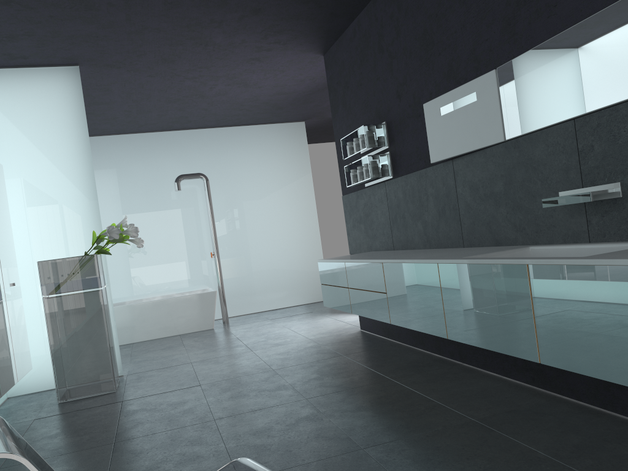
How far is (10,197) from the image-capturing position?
6.27m

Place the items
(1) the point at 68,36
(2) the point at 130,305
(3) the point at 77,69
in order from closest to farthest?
(1) the point at 68,36 → (3) the point at 77,69 → (2) the point at 130,305

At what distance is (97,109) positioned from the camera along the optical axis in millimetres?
8487

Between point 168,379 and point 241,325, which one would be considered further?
point 241,325

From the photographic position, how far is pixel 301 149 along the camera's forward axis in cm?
1130

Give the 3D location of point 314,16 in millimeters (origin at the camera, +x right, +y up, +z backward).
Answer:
(10, 2570, -6046)

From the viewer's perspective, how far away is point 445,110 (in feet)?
15.0

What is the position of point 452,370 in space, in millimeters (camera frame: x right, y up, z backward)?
(1244, -1105, -4869)

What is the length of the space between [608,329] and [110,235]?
4.72 m

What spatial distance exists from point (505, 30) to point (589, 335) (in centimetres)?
238

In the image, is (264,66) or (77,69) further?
(264,66)

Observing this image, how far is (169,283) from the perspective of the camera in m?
10.5

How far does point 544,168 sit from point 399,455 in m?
2.10

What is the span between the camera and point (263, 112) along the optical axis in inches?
399

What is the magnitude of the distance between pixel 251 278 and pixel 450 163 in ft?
22.3

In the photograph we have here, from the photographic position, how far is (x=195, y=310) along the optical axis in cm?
945

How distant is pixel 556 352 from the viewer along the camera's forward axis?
2749 mm

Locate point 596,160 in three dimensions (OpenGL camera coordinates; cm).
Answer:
(169, 52, -325)

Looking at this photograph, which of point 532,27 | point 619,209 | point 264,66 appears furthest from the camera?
point 264,66

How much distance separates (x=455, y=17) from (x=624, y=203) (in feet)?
7.19

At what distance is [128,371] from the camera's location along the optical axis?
6.79m

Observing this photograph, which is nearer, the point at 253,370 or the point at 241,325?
the point at 253,370

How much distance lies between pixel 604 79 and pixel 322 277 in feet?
12.5
